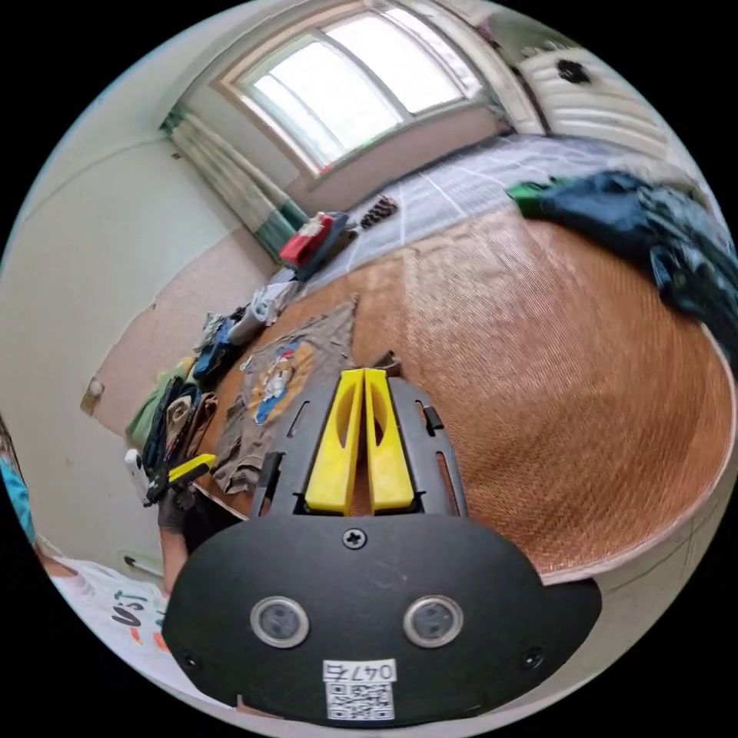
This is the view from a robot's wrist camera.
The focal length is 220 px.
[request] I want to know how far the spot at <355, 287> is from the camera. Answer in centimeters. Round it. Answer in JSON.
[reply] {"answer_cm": 69}
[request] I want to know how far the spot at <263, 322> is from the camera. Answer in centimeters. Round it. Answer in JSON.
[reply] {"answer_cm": 101}
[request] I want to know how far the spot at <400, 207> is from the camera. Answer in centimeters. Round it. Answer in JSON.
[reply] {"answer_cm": 104}
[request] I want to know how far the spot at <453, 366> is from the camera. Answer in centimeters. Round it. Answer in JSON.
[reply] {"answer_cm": 34}
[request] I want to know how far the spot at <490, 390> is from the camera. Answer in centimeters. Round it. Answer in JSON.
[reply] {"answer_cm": 28}
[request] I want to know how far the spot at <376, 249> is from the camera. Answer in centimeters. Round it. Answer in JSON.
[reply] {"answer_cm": 81}
